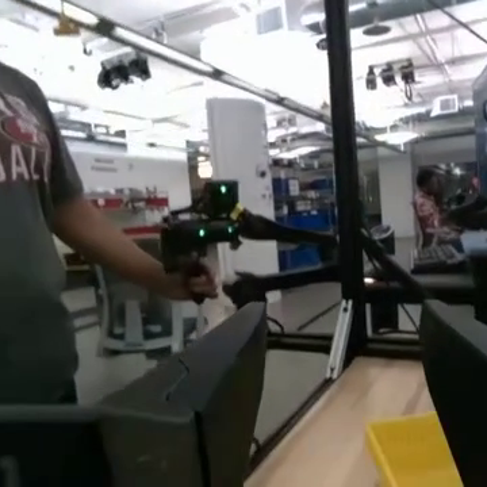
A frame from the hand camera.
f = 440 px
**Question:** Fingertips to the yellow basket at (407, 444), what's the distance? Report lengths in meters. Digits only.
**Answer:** 0.389

